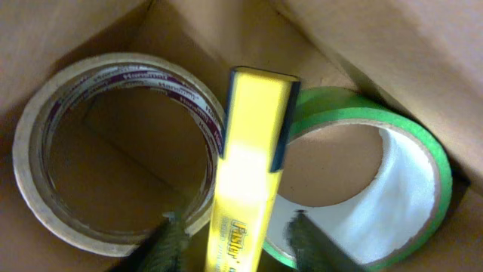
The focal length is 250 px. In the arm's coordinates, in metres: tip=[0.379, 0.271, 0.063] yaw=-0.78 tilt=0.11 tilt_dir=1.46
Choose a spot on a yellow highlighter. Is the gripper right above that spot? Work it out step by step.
Yellow highlighter: pixel (264, 91)
Going straight down, the gripper lands at: (238, 225)
Gap right in the picture ≈ 0.008 m
Gap up in the picture ≈ 0.053 m
Picture right, in the arm's axes = (cos(yaw), sin(yaw)) = (cos(-0.78), sin(-0.78)) = (0.711, -0.703)
Picture up, in the arm's axes = (-sin(yaw), cos(yaw)) = (0.703, 0.711)
Move = gap right × picture right + gap up × picture up = 0.008 × (0.711, -0.703) + 0.053 × (0.703, 0.711) = (0.043, 0.032) m
Goal = tip + move = (0.379, 0.271) + (0.043, 0.032) = (0.422, 0.303) m
Distance to move = √(0.043² + 0.032²) = 0.054 m
Lined up (within 0.02 m)? 0.054 ≥ 0.02, so no
